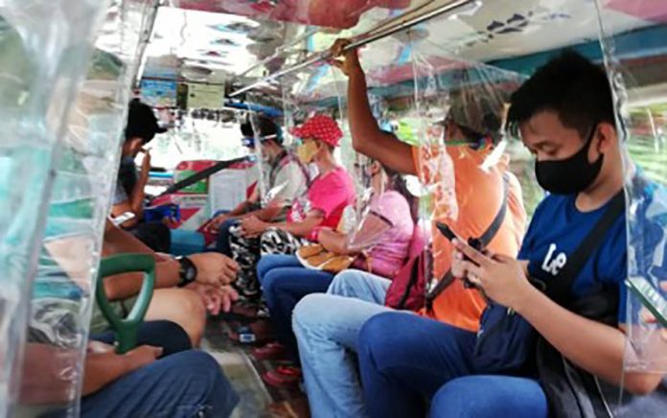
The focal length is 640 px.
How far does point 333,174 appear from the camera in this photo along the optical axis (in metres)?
3.26

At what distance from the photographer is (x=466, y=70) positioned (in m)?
2.16

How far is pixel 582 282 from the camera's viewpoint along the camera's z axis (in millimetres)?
1336

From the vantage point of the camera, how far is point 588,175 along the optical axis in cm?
139

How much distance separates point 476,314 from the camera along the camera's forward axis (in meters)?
1.83

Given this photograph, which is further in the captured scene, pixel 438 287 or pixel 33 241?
pixel 438 287

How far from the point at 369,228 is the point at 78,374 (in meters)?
1.92

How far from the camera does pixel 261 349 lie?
3.24 meters

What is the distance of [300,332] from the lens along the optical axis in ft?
7.11

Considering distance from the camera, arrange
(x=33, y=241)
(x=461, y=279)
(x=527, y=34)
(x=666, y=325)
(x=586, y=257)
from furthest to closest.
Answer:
1. (x=527, y=34)
2. (x=461, y=279)
3. (x=586, y=257)
4. (x=666, y=325)
5. (x=33, y=241)

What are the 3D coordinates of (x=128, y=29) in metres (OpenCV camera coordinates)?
(-0.33, -0.29, 1.04)

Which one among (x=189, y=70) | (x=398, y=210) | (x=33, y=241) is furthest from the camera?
(x=189, y=70)

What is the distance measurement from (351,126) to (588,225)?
1115mm

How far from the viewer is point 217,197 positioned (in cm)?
505

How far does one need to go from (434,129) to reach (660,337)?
1185mm

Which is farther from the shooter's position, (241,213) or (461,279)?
(241,213)

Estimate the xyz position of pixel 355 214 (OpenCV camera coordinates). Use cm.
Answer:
(10, 3, 311)

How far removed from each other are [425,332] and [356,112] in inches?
36.9

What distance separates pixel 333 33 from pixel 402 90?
631mm

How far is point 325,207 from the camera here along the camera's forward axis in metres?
3.27

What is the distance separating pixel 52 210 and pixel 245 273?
132 inches

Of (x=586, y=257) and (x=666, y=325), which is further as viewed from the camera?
(x=586, y=257)

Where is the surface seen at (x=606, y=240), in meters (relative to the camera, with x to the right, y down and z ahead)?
(0.56, 0.06, 1.32)
